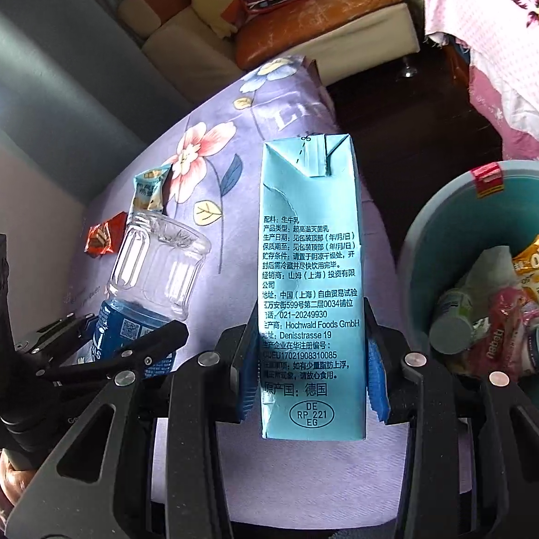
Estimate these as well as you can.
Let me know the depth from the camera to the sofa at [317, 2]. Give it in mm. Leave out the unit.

773

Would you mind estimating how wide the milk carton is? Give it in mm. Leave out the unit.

37

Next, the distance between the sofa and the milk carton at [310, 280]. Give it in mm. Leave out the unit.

1089

